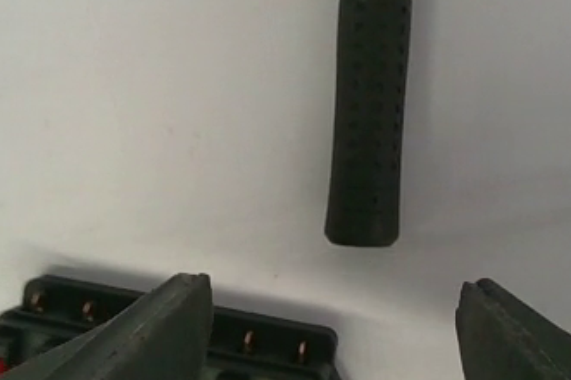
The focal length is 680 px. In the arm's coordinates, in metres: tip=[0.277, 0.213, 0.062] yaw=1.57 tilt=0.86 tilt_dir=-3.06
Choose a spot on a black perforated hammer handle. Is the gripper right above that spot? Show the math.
Black perforated hammer handle: at (373, 11)
Spot straight below the gripper: (343, 269)
Gap right in the image ≈ 0.010 m
Gap up in the image ≈ 0.069 m
Image right, in the arm's axes = (cos(yaw), sin(yaw)) = (cos(1.57), sin(1.57)) = (0.001, 1.000)
Image up, in the arm's axes = (-sin(yaw), cos(yaw)) = (-1.000, 0.001)
Move = gap right × image right + gap up × image up = 0.010 × (0.001, 1.000) + 0.069 × (-1.000, 0.001) = (-0.069, 0.010) m
New position = tip + move = (0.277, 0.213) + (-0.069, 0.010) = (0.208, 0.223) m
Length of the move = √((-0.069)² + 0.010²) = 0.070 m
Lined up (within 0.02 m)? 0.070 ≥ 0.02, so no
